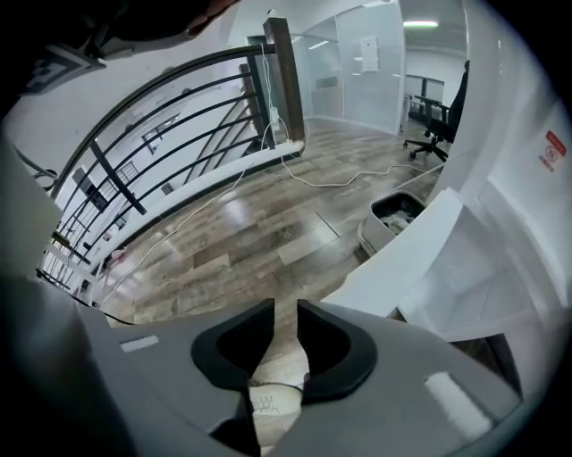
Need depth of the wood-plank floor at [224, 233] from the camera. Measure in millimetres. ~713 mm.
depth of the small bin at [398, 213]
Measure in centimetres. ~43.5 cm.
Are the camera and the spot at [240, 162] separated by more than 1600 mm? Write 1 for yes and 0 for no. 0
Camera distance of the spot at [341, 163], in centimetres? ~100.7 cm.
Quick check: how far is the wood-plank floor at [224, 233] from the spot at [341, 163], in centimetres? ~104.0 cm.
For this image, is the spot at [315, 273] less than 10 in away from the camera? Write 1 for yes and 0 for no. 0
